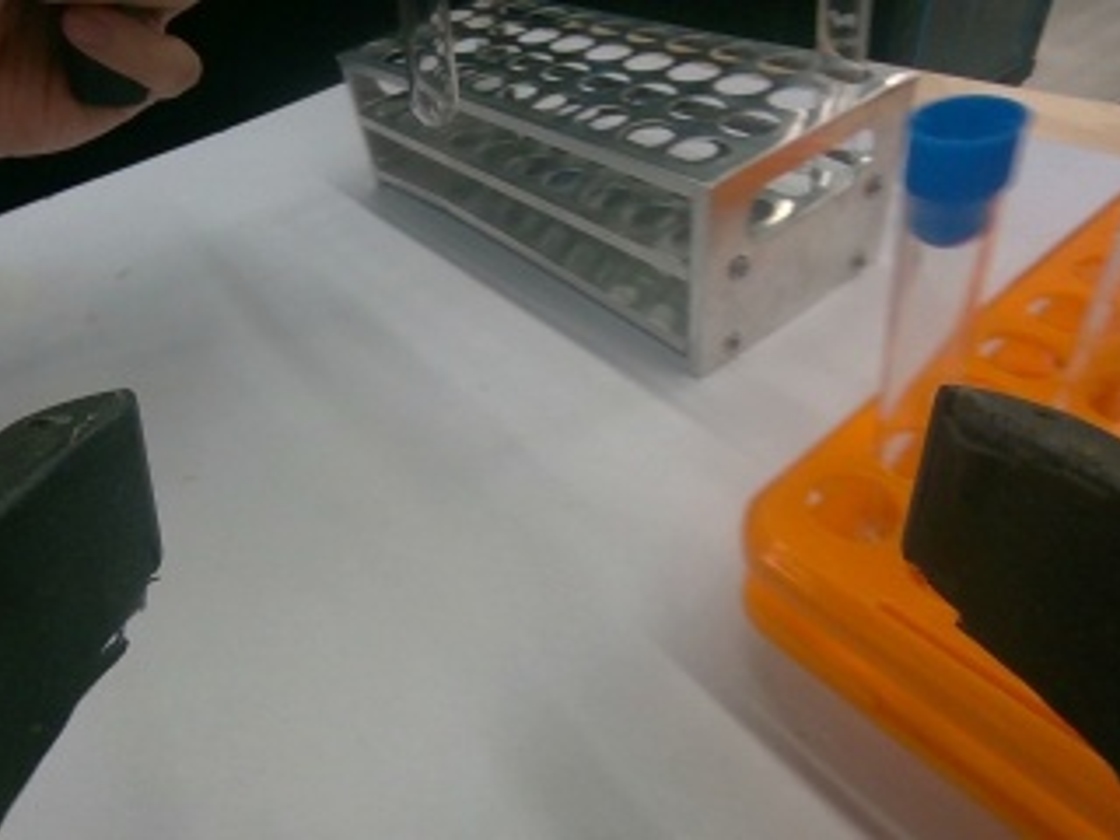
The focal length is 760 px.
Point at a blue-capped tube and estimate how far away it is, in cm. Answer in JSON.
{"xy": [967, 127], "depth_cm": 11.5}
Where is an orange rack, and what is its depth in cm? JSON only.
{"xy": [845, 603], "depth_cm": 14.7}
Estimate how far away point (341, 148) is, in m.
0.48
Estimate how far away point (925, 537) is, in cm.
8.4
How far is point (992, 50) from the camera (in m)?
1.52
